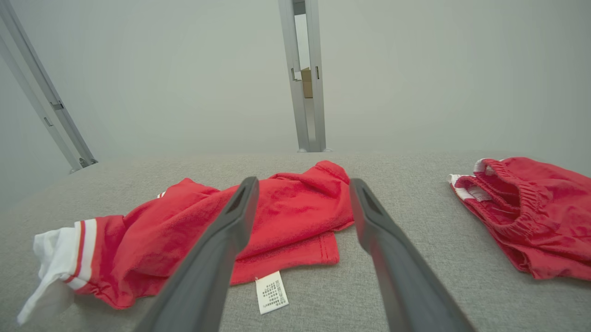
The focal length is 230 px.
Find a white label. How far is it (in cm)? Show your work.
Pixel: (271, 295)
Edge pixels: (265, 277), (275, 309)
Size in pixels = sqrt((275 - 265)^2 + (309 - 277)^2) = 34 px
Physical size ≈ 3.0 cm
Distance from the camera = focal length * physical size / size in pixels = 230 * 3.0 / 34 = 20.3 cm
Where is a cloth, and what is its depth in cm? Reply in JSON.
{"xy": [526, 195], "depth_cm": 19.7}
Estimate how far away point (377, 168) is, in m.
0.370
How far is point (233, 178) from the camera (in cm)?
39.4
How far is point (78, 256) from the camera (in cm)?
18.9
